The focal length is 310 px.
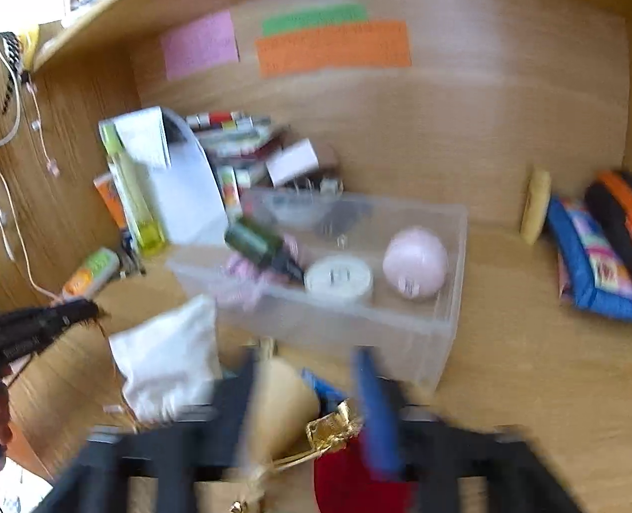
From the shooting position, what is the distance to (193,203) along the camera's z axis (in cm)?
39.1

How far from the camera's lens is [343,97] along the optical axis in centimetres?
36.5

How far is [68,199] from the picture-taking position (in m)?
0.352

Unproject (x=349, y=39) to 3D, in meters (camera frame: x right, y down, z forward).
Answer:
(0.043, -0.272, 0.314)

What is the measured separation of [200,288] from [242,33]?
352mm

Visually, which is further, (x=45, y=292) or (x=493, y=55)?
(x=45, y=292)

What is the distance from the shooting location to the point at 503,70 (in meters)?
0.268

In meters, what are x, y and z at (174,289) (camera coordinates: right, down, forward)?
(-0.173, 0.039, 0.349)

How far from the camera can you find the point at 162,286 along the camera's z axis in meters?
0.357

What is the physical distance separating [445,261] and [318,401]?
0.156 m

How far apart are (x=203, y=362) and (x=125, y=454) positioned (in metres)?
0.151

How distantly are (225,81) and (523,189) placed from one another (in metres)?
0.446

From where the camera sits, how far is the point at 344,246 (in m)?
0.369

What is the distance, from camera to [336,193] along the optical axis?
1.264 ft

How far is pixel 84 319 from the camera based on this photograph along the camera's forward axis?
21.0cm

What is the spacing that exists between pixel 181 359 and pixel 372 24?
0.403 m

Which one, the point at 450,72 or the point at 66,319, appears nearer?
the point at 66,319

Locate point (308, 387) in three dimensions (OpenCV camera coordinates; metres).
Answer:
(-0.004, 0.082, 0.181)

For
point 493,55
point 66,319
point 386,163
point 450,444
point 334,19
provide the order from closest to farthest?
point 450,444 < point 66,319 < point 493,55 < point 334,19 < point 386,163

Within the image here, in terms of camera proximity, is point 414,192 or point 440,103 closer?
point 440,103

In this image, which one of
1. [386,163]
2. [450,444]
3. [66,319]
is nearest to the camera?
[450,444]

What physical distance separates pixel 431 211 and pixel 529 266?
0.149 metres

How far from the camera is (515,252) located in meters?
0.326
